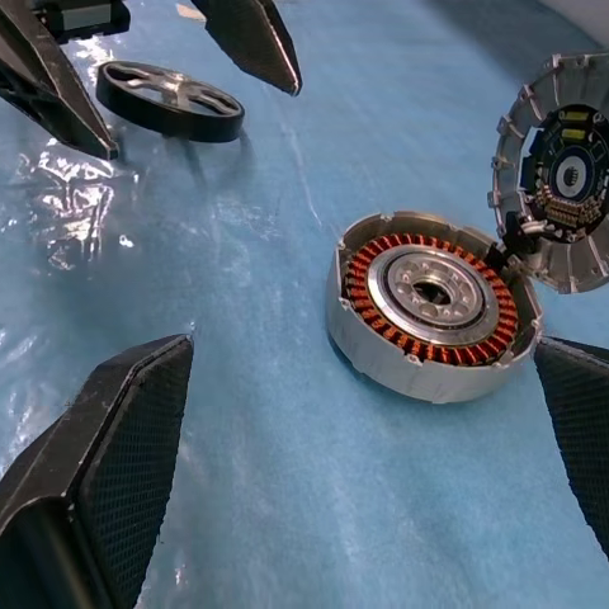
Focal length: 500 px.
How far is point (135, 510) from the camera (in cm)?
7.2
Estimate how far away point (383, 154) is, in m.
0.34
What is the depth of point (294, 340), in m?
0.22
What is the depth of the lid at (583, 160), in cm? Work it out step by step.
Real size ≈ 8.7 cm
Endpoints: (569, 292), (596, 52)
Size in the image = √((596 − 569)² + (292 − 52)²) = 242 px
Distance = focal length × real size / size in the image = 500 × 8.7 / 242 = 18.0 cm
